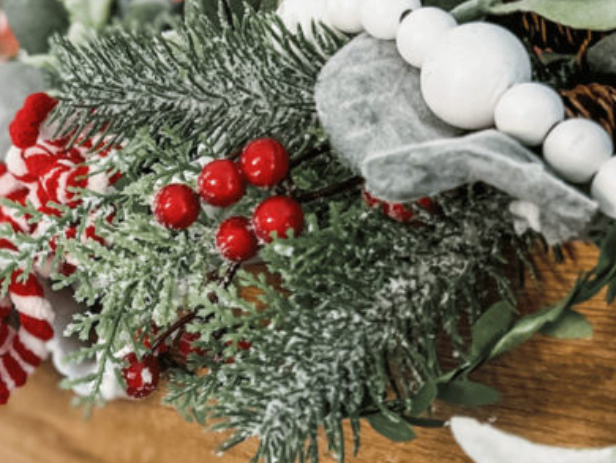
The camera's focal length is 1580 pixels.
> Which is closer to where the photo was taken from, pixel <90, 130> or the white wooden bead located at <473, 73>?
white wooden bead located at <473, 73>
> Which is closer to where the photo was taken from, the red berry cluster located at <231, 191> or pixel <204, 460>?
red berry cluster located at <231, 191>
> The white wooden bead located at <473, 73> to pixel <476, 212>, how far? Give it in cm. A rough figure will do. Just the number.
6
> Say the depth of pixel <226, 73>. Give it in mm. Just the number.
564
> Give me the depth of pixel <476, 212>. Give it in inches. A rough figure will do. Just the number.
22
